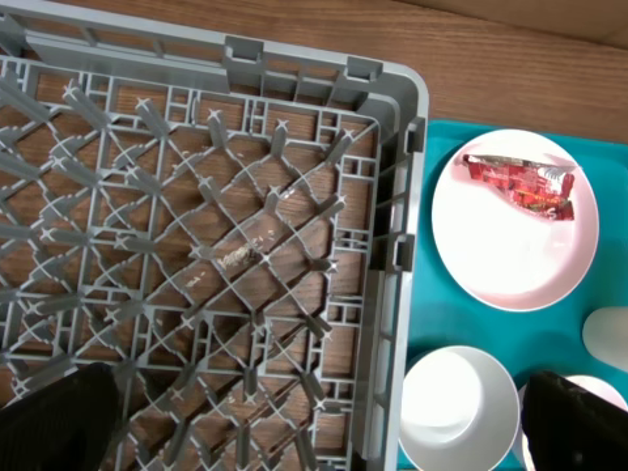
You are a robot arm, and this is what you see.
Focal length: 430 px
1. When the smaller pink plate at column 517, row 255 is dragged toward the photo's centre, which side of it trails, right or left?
Right.
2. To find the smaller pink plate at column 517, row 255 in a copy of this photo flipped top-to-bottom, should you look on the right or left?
Right.
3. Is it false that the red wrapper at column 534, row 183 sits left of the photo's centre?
Yes.
